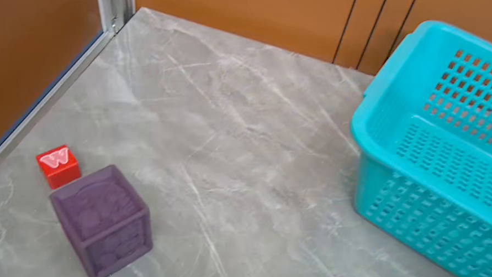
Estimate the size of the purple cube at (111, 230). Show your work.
Real size ~ 7.4 cm
Opposite edges: (82, 177), (129, 262)
Size in pixels = sqrt((129 - 82)**2 + (262 - 177)**2) = 97 px
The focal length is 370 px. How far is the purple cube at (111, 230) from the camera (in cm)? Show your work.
Distance = focal length * real size / size in pixels = 370 * 7.4 / 97 = 28.2 cm
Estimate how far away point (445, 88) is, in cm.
46.0
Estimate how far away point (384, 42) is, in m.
0.532
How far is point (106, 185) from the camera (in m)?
0.293
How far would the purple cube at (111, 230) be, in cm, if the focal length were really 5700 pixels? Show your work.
Distance = focal length * real size / size in pixels = 5700 * 7.4 / 97 = 434.8 cm
